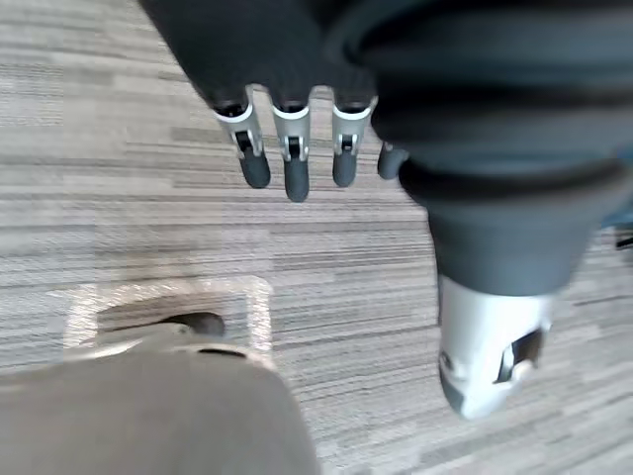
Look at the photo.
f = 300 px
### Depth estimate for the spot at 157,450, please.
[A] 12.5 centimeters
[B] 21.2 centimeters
A

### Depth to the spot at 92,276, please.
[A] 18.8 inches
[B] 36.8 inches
A

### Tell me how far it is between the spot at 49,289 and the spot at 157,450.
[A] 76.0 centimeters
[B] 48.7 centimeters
B

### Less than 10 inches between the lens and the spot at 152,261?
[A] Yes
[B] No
B

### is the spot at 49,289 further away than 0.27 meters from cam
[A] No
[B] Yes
B

